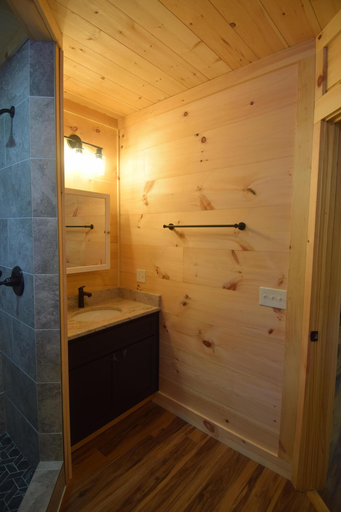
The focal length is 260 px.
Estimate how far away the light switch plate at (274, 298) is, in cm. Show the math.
Opposite edges: (259, 296), (286, 300)
Real size ≈ 16.9 cm
Apparent size = √((286 - 259)² + (300 - 296)²) = 27 px
Depth = focal length · real size / apparent size = 260 · 16.9 / 27 = 162.7 cm
